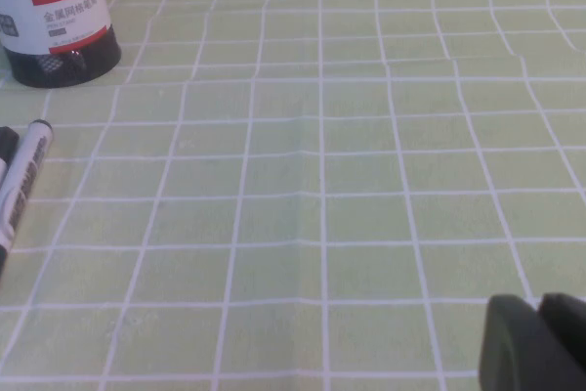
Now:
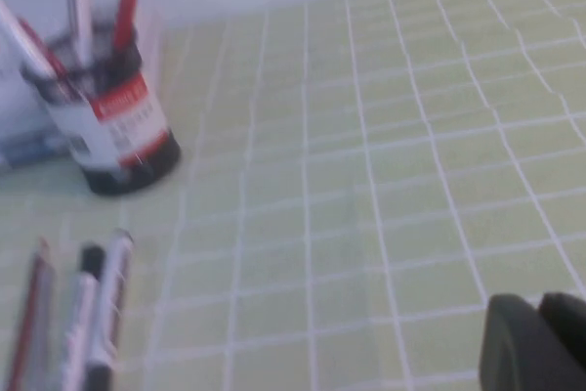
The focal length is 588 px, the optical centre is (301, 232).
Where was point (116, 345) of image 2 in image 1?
[15, 228]
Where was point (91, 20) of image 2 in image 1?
out of view
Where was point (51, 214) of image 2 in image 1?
out of view
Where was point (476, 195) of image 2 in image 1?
[423, 139]
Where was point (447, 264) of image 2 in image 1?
[384, 198]
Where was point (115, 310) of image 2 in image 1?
[21, 195]
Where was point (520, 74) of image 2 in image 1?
[484, 34]
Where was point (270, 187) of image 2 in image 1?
[213, 101]
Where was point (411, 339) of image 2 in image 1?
[336, 264]
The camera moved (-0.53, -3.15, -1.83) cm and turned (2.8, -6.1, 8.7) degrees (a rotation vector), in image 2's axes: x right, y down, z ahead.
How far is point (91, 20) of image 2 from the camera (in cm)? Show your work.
In image 1: out of view, so can't triangulate
Depth by eye ≈ 47.0 cm
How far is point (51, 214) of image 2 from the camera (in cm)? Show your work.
In image 1: out of view, so can't triangulate
Depth by eye ≈ 48.8 cm
